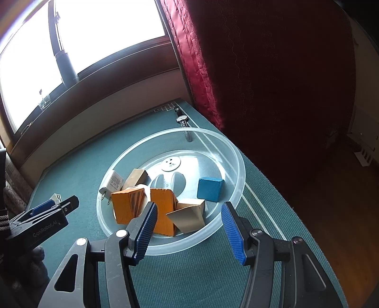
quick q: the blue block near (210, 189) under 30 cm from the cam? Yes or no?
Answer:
yes
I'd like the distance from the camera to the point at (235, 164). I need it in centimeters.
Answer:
19.5 cm
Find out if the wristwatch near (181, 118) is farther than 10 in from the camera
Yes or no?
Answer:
yes
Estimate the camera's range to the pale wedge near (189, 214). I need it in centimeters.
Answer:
15.2 cm
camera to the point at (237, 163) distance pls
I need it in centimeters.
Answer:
18.6 cm
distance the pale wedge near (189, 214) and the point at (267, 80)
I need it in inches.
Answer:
14.0 in
